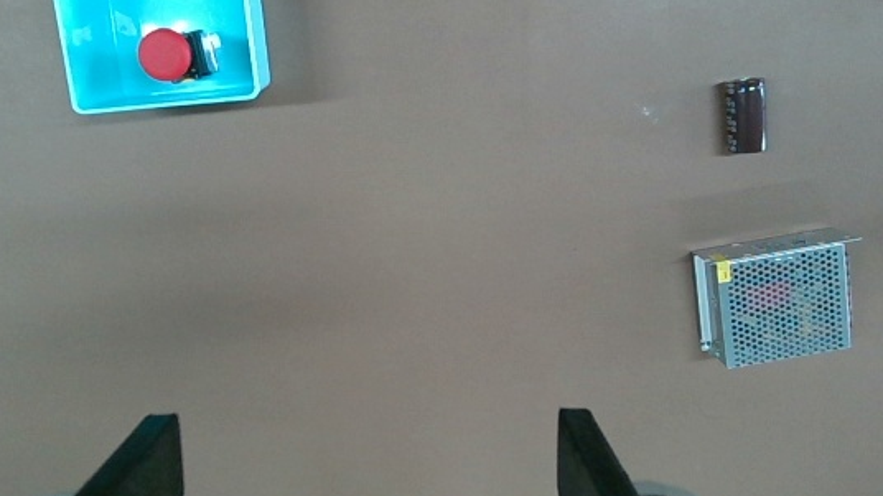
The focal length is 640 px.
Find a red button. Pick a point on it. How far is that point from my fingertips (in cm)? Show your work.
Where the fingertips would meet: pixel (373, 426), depth ≈ 16.4 cm
Red button: pixel (165, 53), depth ≈ 46.7 cm
Ahead = object depth - fingertip depth = 46.7 - 16.4 = 30.3 cm
Right of the fingertips ≈ -17.2 cm
Down from the fingertips ≈ -15.9 cm
Total distance = √(ahead² + right² + down²) = √(30.3² + (-17.2)² + (-15.9)²) = 38.3 cm
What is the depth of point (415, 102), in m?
0.553
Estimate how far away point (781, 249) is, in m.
0.541
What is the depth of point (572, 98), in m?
0.552
